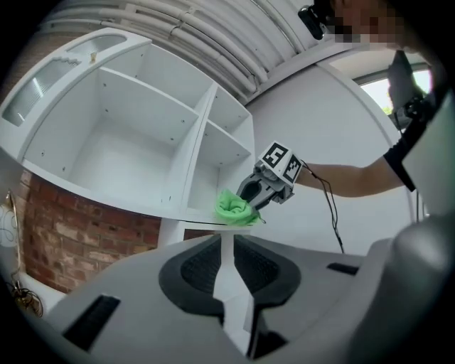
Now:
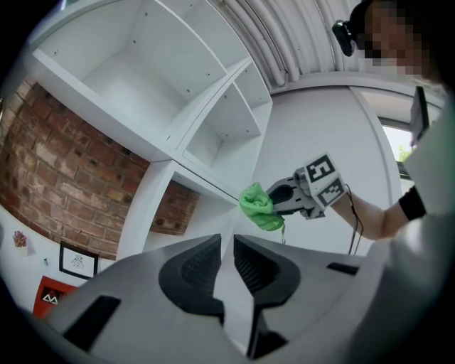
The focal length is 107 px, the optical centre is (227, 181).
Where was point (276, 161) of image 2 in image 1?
hidden
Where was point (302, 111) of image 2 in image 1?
[282, 108]
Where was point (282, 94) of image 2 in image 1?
[258, 98]
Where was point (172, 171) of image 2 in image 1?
[183, 229]
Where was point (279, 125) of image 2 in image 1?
[266, 130]
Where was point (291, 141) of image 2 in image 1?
[283, 141]
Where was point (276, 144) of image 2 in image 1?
hidden
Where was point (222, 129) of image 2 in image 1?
[214, 160]
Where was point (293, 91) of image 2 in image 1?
[267, 91]
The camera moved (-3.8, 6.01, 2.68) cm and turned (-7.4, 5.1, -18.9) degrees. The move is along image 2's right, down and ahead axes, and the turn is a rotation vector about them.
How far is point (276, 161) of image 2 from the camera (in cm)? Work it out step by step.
In image 1: hidden, so can't triangulate
Depth ≈ 77.2 cm
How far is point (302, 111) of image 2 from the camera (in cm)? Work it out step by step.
In image 1: (282, 108)
Lens distortion: too large to triangulate
Depth ≈ 82.8 cm
